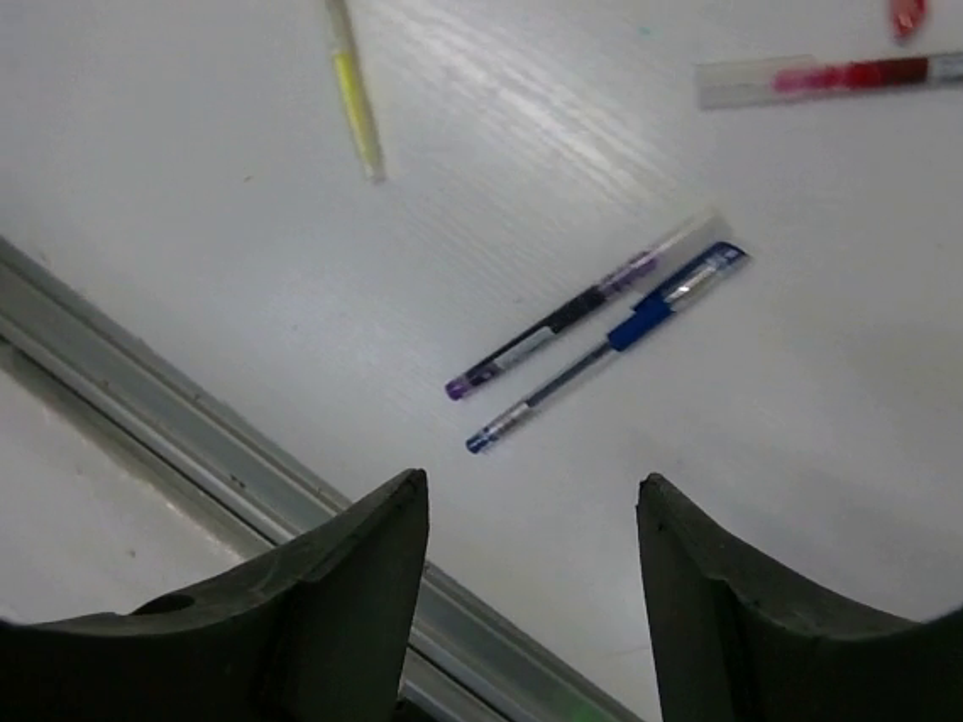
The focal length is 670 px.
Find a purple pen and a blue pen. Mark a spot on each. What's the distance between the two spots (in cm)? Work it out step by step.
Purple pen: at (660, 257), depth ≈ 27.4 cm
Blue pen: at (723, 257), depth ≈ 26.7 cm
Offset across the image ≈ 2.4 cm
Depth offset = 27.4 - 26.7 = 0.7 cm
Distance = √(offset across the image² + depth offset²) = √(2.4² + 0.7²) = 2.5 cm
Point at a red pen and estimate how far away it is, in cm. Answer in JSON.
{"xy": [765, 80], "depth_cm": 25.3}
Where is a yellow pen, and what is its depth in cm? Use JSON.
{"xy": [344, 46], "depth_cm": 29.0}
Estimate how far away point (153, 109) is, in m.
0.320
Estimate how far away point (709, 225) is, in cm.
26.8
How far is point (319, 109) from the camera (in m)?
0.300
